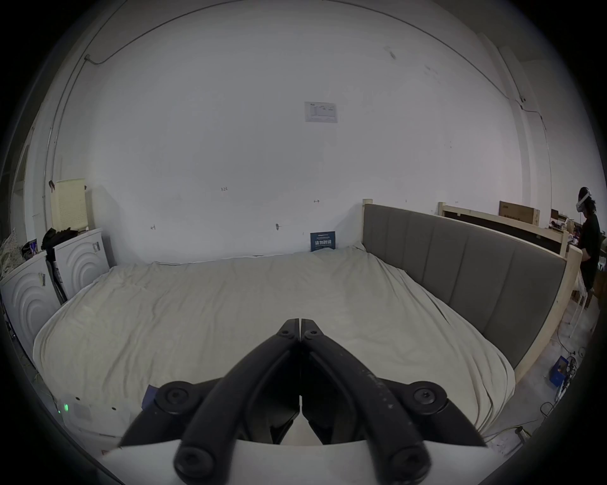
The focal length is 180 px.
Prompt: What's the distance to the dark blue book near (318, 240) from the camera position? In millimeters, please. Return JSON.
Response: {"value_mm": 1247}

